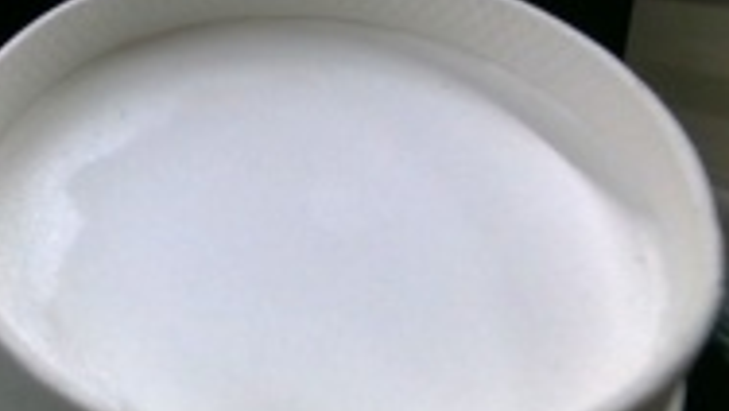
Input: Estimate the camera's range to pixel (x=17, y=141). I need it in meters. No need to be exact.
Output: 0.08 meters
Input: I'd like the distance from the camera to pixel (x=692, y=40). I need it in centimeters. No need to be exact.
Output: 167 centimeters
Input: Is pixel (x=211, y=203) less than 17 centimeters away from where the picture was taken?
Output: Yes
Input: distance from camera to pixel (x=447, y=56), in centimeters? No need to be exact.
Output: 10 centimeters
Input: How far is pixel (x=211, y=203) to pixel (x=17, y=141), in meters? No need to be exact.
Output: 0.02 meters
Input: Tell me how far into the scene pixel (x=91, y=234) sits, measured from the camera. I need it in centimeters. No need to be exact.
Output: 8 centimeters
